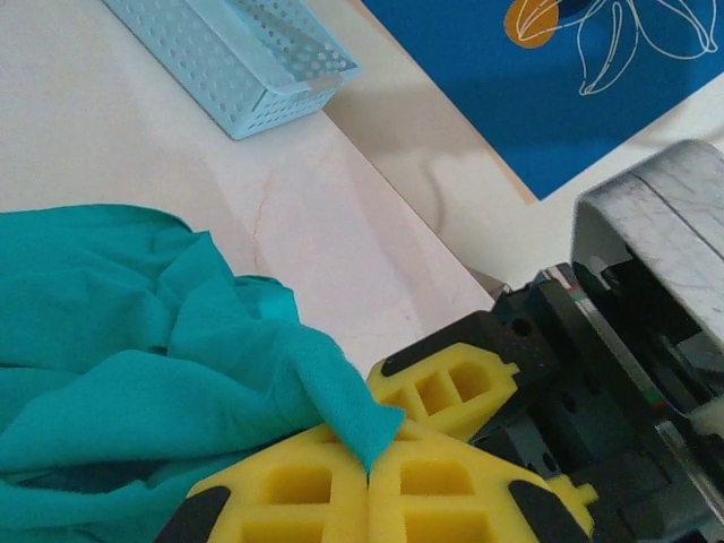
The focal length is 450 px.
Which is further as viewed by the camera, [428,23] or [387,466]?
[428,23]

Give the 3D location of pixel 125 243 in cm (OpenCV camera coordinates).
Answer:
(-17.3, -2.0, 32.2)

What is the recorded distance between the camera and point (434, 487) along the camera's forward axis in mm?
74

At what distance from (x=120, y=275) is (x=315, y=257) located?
0.210 meters

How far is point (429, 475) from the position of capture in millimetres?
73

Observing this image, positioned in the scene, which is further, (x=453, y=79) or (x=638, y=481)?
(x=453, y=79)

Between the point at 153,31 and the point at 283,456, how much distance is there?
1.678 ft

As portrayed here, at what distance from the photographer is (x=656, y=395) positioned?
121mm

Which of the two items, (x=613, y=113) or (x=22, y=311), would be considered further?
(x=613, y=113)

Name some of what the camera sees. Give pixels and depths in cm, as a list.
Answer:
- teal t-shirt (125, 339): 25.5 cm

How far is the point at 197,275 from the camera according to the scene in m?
0.319

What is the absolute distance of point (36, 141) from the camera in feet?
1.108

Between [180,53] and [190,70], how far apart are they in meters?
0.018

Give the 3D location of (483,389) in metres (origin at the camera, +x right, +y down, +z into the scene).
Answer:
(0.035, 0.034, 0.128)

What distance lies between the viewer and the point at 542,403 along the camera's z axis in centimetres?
14.4

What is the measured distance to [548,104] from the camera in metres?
0.563

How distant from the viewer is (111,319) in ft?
0.834

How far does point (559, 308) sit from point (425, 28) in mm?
551
